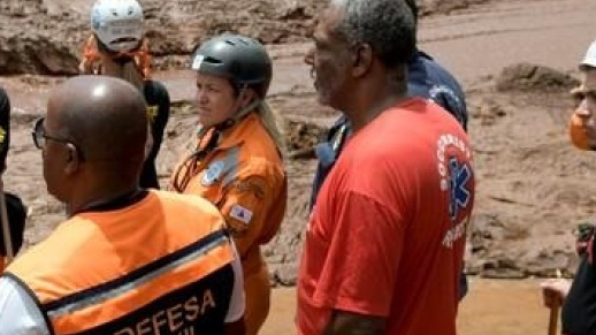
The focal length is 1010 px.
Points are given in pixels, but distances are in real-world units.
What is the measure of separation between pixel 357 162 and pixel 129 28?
302 centimetres

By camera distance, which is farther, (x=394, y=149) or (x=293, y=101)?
(x=293, y=101)

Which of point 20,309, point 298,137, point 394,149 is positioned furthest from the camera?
point 298,137

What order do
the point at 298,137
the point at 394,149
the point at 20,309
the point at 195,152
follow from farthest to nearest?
the point at 298,137
the point at 195,152
the point at 394,149
the point at 20,309

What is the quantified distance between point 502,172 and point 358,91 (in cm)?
639

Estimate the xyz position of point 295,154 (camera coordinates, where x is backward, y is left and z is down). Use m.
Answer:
(-9.13, 0.03, -0.11)

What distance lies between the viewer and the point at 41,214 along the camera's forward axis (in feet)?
25.9

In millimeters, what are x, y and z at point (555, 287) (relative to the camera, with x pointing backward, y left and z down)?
(-4191, -1014, 475)

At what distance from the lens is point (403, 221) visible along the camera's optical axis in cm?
295

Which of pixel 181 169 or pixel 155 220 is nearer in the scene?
pixel 155 220

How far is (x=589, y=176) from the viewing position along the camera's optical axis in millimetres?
9258

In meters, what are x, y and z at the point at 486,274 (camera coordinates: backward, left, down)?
(-7.49, -1.33, 0.77)

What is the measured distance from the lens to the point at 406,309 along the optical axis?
124 inches

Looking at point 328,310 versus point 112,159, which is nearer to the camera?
point 112,159

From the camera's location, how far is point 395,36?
3.14 meters

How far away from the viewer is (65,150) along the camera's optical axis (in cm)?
255

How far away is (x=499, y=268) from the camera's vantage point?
7.56 m

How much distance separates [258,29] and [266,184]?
993cm

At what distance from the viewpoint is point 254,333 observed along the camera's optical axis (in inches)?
175

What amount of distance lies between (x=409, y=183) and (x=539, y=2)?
15027mm

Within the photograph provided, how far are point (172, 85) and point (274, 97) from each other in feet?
4.46

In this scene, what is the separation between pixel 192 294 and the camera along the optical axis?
8.72 feet

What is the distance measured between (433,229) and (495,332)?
3765mm
